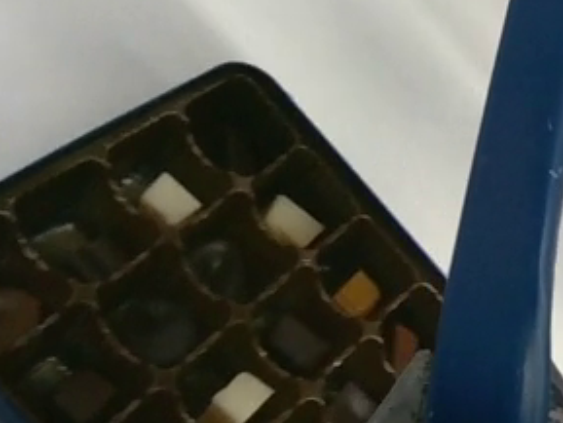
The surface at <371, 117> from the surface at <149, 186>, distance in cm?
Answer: 16.6
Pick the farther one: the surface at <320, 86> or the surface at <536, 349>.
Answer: surface at <320, 86>
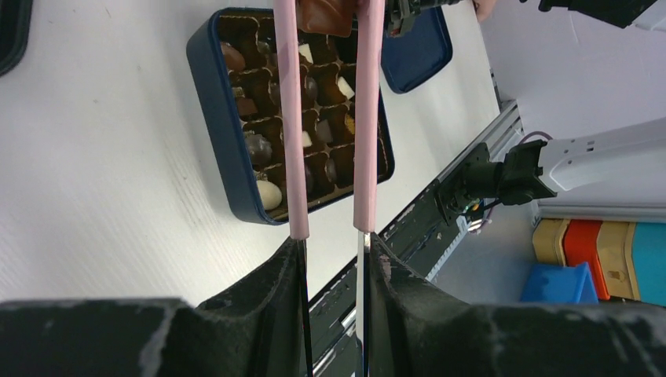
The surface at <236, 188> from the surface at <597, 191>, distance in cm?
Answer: 84.1
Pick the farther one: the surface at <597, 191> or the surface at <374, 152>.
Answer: surface at <597, 191>
